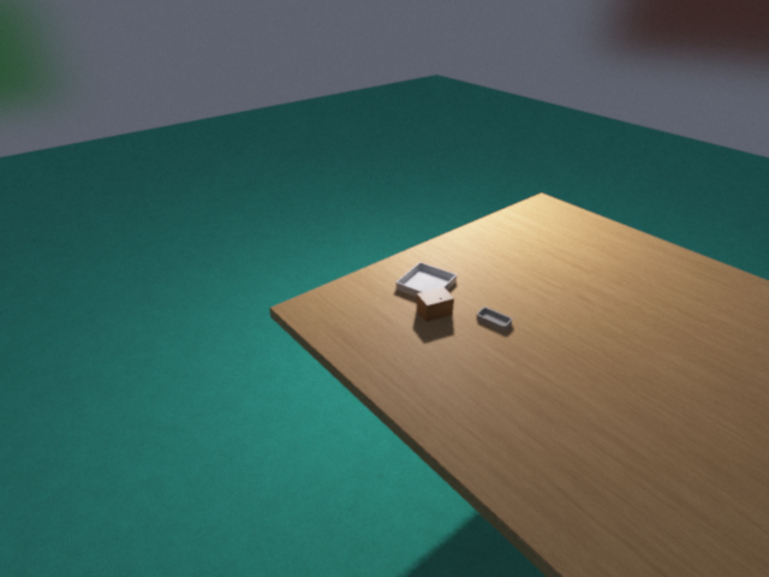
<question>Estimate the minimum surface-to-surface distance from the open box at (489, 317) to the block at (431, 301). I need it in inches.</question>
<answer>2 in</answer>
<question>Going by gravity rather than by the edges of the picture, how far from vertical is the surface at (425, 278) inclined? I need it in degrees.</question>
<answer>89 deg</answer>
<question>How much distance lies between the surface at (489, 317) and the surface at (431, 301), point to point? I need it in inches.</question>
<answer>5 in</answer>
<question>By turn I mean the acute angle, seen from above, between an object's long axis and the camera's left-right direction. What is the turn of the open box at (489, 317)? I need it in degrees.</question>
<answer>38 deg</answer>
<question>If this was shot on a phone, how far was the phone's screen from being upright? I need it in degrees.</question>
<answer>34 deg</answer>
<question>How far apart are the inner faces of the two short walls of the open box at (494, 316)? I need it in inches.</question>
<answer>3 in</answer>
